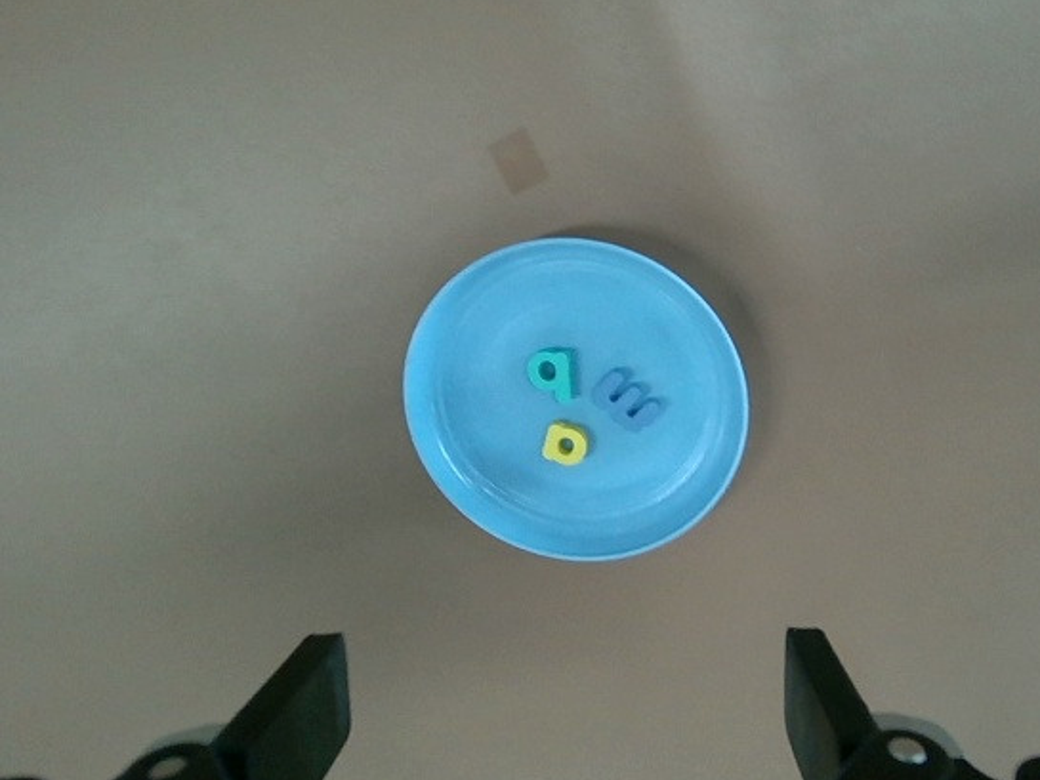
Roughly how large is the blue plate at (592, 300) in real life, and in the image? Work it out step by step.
Physical span ≈ 19.6 cm
Edge pixels: (405, 399), (747, 399)
Span in pixels = 747 − 405 = 342 px
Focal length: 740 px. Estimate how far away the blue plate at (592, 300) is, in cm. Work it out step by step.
Depth = focal length × physical span ÷ span in pixels = 740 × 19.6 ÷ 342 = 42.4 cm
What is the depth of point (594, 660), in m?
0.508
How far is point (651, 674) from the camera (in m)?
0.506
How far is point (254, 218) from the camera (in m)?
0.430
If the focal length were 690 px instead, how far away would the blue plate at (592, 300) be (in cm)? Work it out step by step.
Depth = focal length × physical span ÷ span in pixels = 690 × 19.6 ÷ 342 = 39.5 cm
